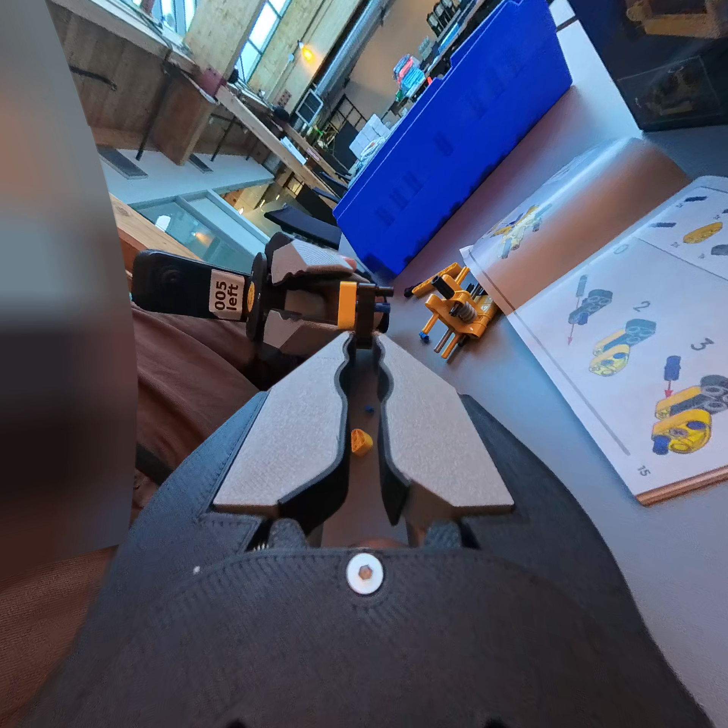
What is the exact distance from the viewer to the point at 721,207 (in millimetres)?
127

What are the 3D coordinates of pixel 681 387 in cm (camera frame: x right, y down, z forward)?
(10.9, 0.8, 10.5)

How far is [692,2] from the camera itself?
4.90 inches

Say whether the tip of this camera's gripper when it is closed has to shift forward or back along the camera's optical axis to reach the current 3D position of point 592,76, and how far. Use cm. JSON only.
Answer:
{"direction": "forward", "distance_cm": 14.7}

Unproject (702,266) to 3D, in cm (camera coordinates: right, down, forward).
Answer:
(13.4, -3.8, 12.1)

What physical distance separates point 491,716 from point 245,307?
285mm

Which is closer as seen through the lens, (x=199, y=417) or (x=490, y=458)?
(x=490, y=458)

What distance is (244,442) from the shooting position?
0.256ft

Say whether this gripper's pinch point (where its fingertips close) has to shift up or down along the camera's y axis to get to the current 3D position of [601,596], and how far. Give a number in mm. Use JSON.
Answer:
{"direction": "down", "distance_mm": 53}

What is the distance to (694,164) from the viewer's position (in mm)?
154

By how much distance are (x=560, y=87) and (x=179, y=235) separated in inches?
180.63

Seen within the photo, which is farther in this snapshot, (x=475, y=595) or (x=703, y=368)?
(x=703, y=368)

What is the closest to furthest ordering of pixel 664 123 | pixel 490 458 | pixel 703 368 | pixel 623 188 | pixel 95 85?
pixel 490 458 < pixel 703 368 < pixel 623 188 < pixel 664 123 < pixel 95 85

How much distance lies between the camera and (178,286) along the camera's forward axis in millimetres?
233

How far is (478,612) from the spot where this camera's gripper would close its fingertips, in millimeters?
120

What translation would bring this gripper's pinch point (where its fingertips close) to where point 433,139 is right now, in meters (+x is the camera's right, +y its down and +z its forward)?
(0.075, -0.224, 0.171)

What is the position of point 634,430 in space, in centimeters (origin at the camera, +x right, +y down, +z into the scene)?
(9.6, 2.3, 10.8)

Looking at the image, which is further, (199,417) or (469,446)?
(199,417)

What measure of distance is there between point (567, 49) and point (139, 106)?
5.28 m

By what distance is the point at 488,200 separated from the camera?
322 mm

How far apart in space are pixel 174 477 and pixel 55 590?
240 millimetres

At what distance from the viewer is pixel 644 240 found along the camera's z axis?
0.14 metres

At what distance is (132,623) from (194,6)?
6.24 metres

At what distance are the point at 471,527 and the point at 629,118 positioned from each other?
0.31m

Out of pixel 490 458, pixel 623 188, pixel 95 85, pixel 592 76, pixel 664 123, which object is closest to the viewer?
pixel 490 458

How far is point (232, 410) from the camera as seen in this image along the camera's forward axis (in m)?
0.35

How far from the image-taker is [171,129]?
4119 mm
